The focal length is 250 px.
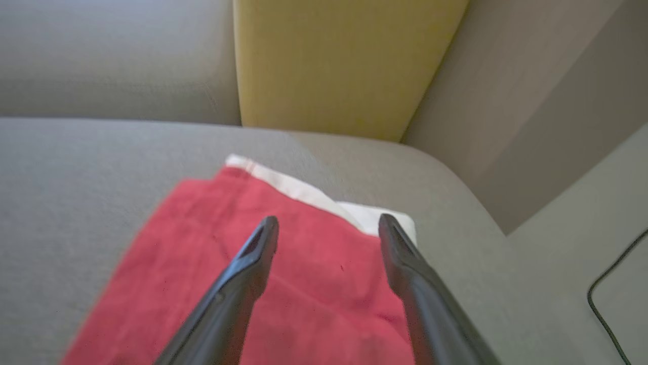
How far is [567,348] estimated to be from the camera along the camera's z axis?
0.184 metres

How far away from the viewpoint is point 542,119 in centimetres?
28.5

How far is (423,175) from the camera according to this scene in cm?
31.1

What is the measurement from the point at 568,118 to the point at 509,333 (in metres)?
0.281

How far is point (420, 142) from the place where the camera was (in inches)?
17.84

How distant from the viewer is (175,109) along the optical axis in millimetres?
391

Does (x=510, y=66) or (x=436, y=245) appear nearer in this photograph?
(x=436, y=245)

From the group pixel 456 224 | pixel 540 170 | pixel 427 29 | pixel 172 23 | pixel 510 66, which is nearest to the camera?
pixel 456 224

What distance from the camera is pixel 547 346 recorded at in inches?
7.07

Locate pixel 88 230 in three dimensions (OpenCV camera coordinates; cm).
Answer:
(-15.8, 1.8, 16.1)

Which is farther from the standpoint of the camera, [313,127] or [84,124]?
[313,127]

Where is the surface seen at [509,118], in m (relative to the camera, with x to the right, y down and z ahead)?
(0.230, -0.105, 0.304)

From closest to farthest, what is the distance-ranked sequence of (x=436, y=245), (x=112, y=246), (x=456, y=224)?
1. (x=112, y=246)
2. (x=436, y=245)
3. (x=456, y=224)

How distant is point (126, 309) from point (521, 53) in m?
0.436

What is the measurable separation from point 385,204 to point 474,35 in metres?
0.283

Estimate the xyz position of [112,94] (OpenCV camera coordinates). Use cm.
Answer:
(-31.3, -16.0, 35.5)

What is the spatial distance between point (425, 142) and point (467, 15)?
188 mm

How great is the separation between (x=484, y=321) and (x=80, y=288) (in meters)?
0.267

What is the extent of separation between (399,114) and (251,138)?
271mm

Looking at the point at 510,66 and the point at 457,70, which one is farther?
the point at 457,70

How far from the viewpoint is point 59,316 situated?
0.414 ft

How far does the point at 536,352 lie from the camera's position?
0.176 m

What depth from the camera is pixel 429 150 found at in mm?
438
